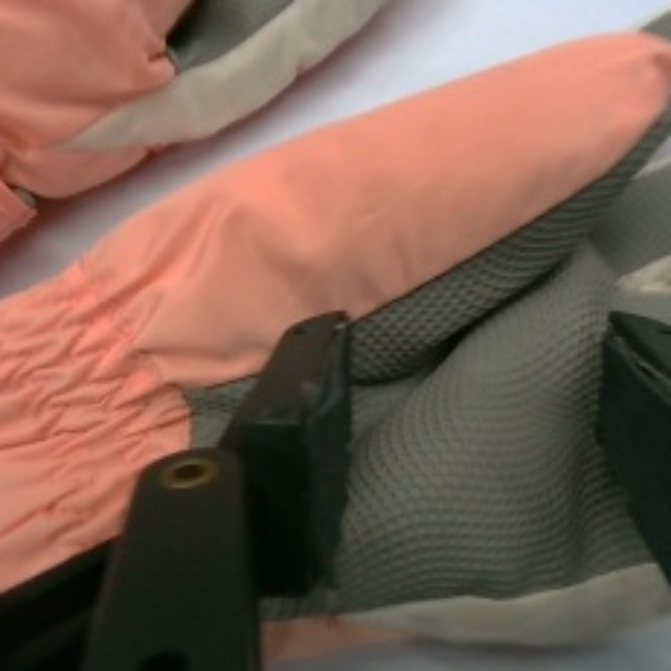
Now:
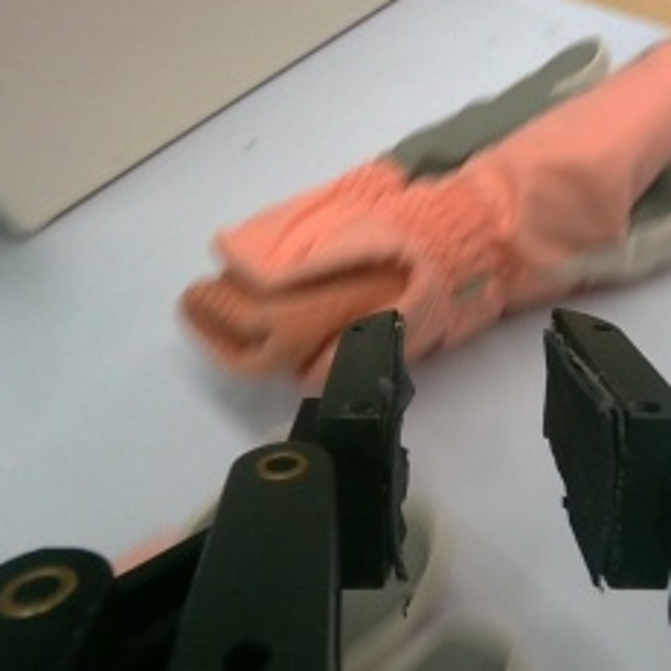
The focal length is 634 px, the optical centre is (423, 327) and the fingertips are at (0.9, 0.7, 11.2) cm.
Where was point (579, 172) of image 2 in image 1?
out of view
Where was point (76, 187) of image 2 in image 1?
out of view
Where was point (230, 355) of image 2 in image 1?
out of view
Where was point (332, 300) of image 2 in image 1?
out of view
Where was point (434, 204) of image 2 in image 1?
out of view
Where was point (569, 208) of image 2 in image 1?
[56, 48]
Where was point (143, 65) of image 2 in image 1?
out of view
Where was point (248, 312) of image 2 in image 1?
out of view
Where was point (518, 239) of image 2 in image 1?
out of view
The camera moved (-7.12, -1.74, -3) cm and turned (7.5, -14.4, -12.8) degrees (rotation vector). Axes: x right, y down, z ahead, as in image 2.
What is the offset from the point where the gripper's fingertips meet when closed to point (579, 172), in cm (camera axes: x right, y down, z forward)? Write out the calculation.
In image 1: out of view, so can't triangulate
Depth ~ 18.0 cm
Right of the camera = (x - centre x) * depth / focal length = (579 - 423) * 18.0 / 634 = 4.4 cm
Down from the camera = (y - centre y) * depth / focal length = (172 - 327) * 18.0 / 634 = -4.4 cm
Offset = (right, down, depth) - fingertips = (4.4, -4.4, 18.0) - (0.9, 0.7, 11.2) = (3.5, -5.1, 6.8) cm
Is that point where the fingertips would close? no
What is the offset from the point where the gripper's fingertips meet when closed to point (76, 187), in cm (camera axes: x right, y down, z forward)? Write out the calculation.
In image 1: out of view, so can't triangulate
Depth ~ 28.7 cm
Right of the camera = (x - centre x) * depth / focal length = (76 - 423) * 28.7 / 634 = -15.7 cm
Down from the camera = (y - centre y) * depth / focal length = (187 - 327) * 28.7 / 634 = -6.3 cm
Offset = (right, down, depth) - fingertips = (-15.7, -6.3, 28.7) - (0.9, 0.7, 11.2) = (-16.6, -7.0, 17.5) cm
Is that point where the fingertips would close? no
